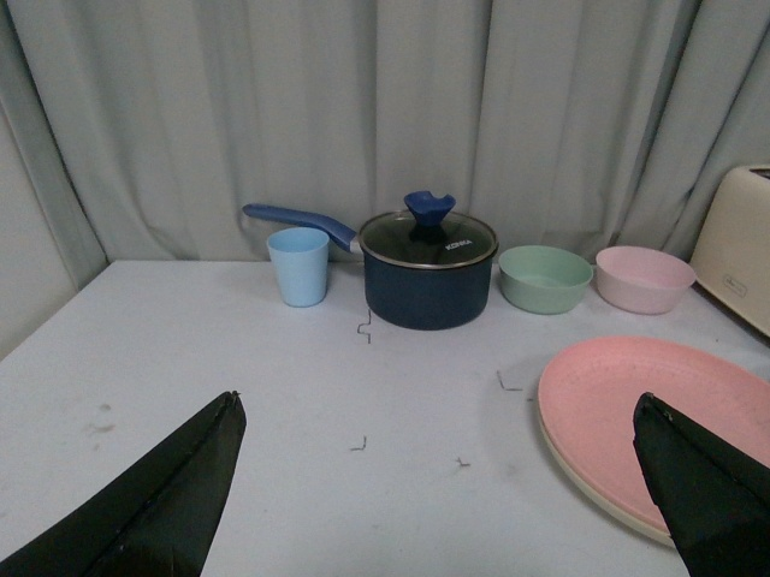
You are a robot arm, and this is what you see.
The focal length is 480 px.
viewer distance to the pink plate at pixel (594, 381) = 0.480 m
the pink plate left/right from fingers = 0.203 m right
